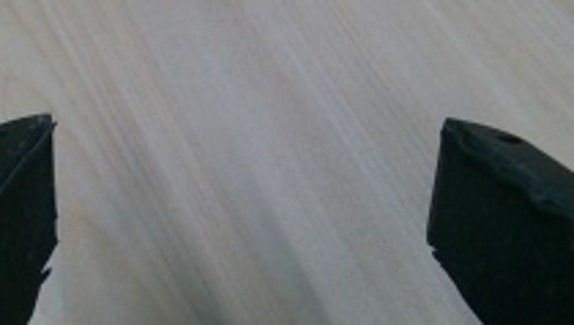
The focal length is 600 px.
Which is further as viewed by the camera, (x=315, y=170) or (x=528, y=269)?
(x=315, y=170)

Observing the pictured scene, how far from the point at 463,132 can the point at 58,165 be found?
0.096 m

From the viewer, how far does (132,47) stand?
0.522 feet

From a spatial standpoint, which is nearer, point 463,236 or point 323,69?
point 463,236

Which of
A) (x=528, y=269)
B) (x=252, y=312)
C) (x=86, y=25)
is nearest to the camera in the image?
(x=528, y=269)

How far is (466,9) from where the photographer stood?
7.09 inches

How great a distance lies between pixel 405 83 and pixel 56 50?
0.096m

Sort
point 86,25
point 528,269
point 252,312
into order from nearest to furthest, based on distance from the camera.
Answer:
point 528,269, point 252,312, point 86,25

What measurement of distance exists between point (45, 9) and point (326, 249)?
101 mm

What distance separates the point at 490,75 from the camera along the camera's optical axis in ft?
0.567

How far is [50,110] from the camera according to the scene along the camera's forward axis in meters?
0.148

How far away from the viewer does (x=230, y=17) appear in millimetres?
167

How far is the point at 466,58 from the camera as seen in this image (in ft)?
0.570

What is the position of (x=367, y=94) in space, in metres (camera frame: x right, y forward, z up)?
(0.021, 0.165, 0.019)

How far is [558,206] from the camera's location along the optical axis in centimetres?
7.8

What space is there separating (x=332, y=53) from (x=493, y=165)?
8.6 cm

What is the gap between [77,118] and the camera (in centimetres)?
14.9

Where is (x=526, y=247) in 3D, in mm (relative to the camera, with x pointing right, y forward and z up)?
(30, 83, -10)

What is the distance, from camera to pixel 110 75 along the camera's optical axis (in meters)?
0.155

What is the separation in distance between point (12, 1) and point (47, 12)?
0.037ft

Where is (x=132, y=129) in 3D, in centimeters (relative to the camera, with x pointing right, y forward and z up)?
(-4.0, 15.0, 0.8)

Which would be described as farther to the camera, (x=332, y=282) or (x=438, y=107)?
(x=438, y=107)
